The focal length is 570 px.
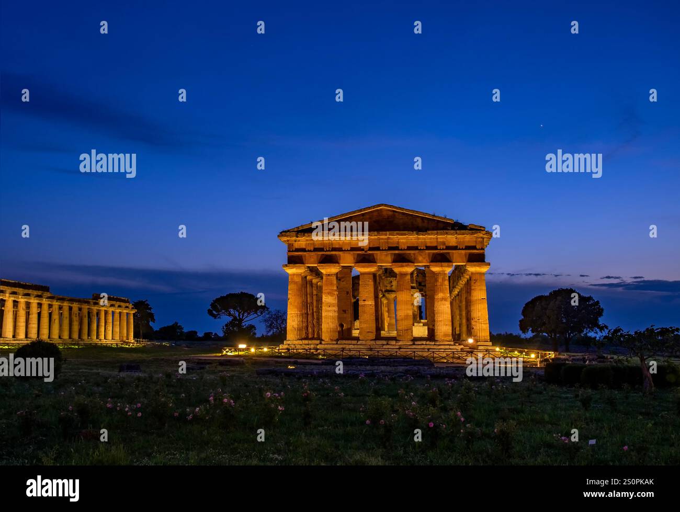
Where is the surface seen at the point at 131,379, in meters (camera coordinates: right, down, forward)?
(-11.12, 6.57, 30.14)

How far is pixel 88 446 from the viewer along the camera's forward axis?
1367 cm

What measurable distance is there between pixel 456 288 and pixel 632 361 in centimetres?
2913

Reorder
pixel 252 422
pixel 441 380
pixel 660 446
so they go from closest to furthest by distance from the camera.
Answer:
pixel 660 446 → pixel 252 422 → pixel 441 380

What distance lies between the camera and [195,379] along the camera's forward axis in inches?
1193

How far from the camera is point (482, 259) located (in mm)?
54594

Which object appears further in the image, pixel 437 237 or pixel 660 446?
pixel 437 237

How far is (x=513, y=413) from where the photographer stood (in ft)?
64.6

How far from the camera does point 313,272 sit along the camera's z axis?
199 ft

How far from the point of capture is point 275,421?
1672 cm

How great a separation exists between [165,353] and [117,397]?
161 ft

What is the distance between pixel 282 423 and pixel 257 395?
6.03m

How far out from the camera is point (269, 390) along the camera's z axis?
22.2 metres

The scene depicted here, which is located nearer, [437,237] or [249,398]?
[249,398]

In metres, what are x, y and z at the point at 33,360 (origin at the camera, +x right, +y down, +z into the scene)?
(-17.45, 5.96, 32.28)

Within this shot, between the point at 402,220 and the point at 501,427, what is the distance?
44.1 metres

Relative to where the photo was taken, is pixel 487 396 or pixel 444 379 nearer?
pixel 487 396

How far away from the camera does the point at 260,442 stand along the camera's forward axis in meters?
14.7

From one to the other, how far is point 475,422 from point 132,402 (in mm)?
12449

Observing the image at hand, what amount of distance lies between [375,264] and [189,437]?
4092 cm

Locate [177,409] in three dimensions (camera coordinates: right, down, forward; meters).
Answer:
(-5.44, 5.13, 18.91)

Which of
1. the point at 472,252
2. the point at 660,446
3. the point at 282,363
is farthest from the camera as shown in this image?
the point at 472,252

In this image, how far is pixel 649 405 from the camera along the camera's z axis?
2178 centimetres
